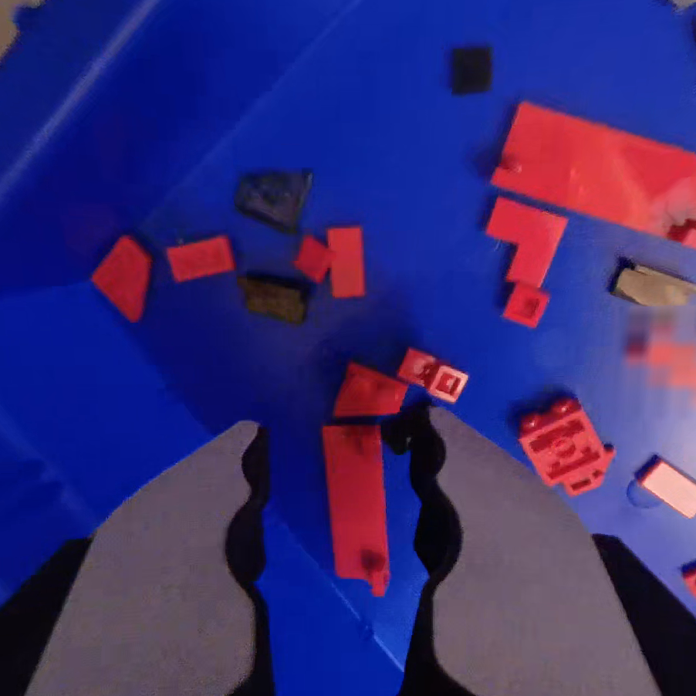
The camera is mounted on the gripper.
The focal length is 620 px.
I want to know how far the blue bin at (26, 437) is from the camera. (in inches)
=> 5.3 inches or so.
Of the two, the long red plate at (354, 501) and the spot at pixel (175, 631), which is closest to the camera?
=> The closer one is the spot at pixel (175, 631).
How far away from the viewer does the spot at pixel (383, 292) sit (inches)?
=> It's roughly 6.2 inches from the lens.
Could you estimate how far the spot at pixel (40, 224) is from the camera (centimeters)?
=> 13.6 centimeters.
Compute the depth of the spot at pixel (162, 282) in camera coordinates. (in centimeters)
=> Somewhere near 17.0 centimeters.
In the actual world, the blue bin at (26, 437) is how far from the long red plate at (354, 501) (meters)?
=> Somewhere around 0.083 meters.
